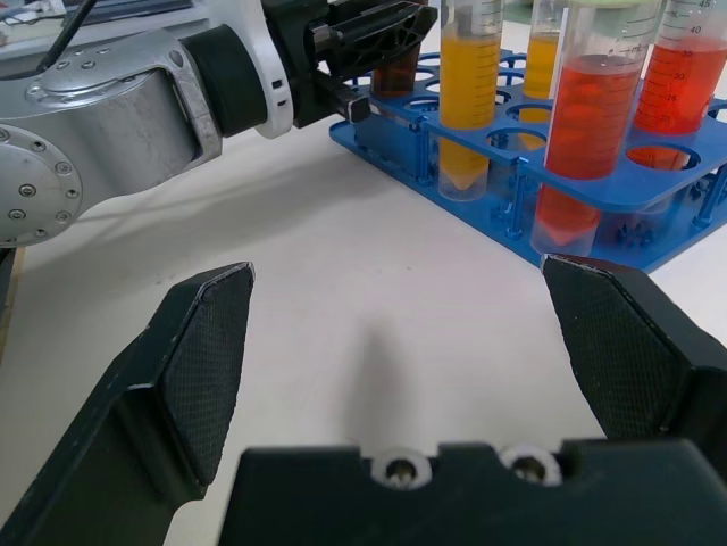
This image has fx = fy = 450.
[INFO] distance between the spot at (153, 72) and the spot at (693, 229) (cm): 25.3
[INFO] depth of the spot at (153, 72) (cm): 18.3
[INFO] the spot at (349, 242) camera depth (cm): 23.5
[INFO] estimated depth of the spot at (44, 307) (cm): 22.0
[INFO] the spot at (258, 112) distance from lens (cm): 21.7
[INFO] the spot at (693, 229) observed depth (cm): 21.3
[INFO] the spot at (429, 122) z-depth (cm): 23.7
